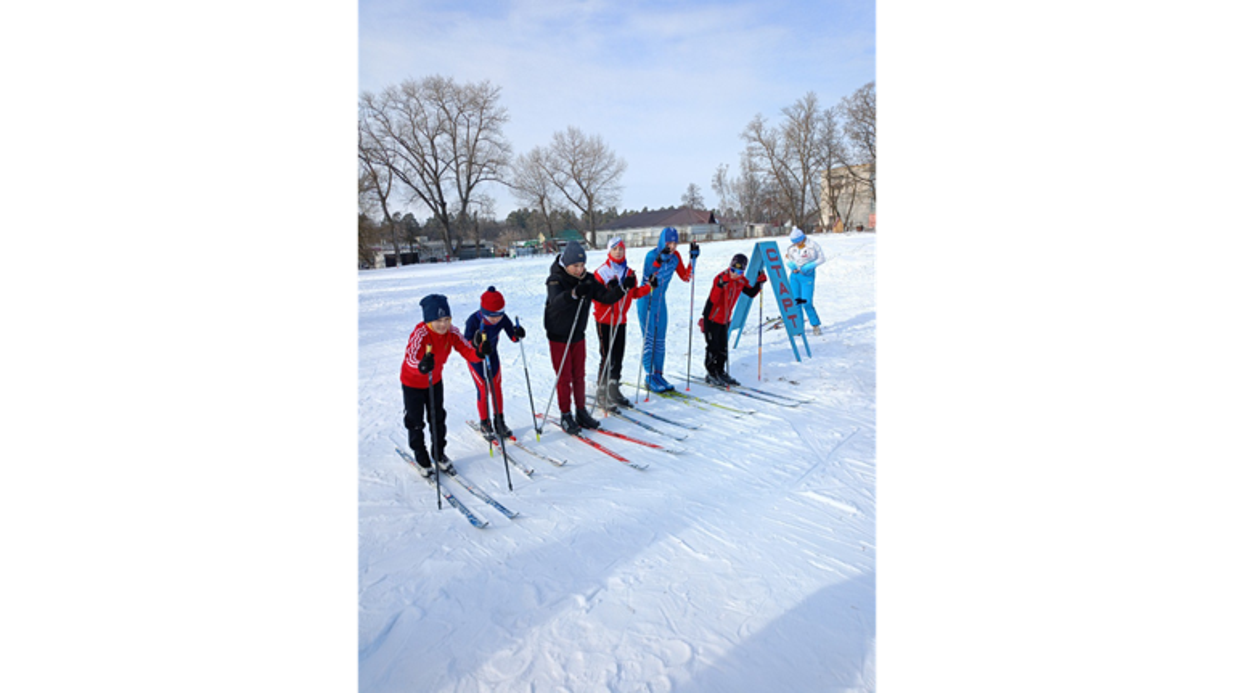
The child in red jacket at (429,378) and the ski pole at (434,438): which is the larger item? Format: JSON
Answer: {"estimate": "child in red jacket"}
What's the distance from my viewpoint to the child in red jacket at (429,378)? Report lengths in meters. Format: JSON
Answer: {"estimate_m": 4.47}
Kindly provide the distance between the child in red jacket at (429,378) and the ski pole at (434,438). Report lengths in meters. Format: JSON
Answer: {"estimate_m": 0.43}
